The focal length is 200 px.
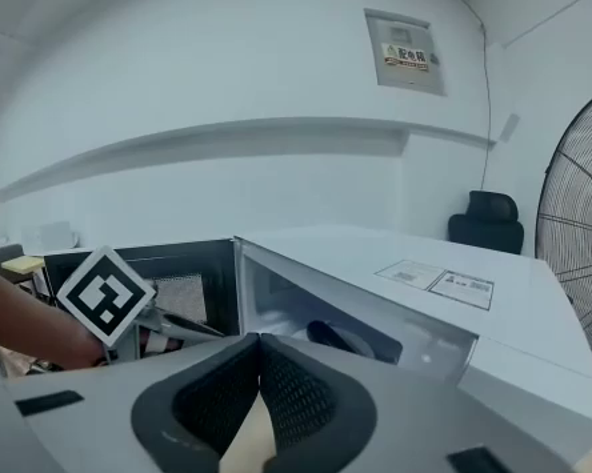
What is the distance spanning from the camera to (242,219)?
1.185 metres

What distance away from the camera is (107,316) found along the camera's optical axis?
11.6 centimetres

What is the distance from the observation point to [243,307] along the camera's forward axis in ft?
1.241

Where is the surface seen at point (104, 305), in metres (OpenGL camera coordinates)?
(-0.157, -0.060, -0.117)

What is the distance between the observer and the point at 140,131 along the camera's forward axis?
2.985ft

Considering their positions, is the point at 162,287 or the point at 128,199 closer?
the point at 162,287

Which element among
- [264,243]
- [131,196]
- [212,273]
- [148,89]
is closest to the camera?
[264,243]

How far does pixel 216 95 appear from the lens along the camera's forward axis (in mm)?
891

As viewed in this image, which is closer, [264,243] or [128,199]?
[264,243]

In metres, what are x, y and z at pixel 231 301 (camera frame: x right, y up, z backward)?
(-0.123, -0.129, -0.367)

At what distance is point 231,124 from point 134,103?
0.696m

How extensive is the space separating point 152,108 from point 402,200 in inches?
63.29

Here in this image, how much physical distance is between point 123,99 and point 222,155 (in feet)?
2.655

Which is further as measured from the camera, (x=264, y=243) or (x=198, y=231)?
(x=198, y=231)

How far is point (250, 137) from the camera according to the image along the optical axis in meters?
1.079

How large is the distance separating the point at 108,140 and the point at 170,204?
25.27 inches

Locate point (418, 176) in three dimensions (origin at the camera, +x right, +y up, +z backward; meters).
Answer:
(0.721, 0.344, -1.099)

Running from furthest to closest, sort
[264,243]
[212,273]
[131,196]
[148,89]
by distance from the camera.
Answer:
[131,196], [148,89], [212,273], [264,243]

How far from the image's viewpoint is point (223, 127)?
98.2cm

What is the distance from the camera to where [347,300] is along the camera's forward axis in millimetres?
170

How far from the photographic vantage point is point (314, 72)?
34.90 inches

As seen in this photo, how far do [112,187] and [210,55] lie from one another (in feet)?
3.760

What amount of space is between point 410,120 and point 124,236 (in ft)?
6.615
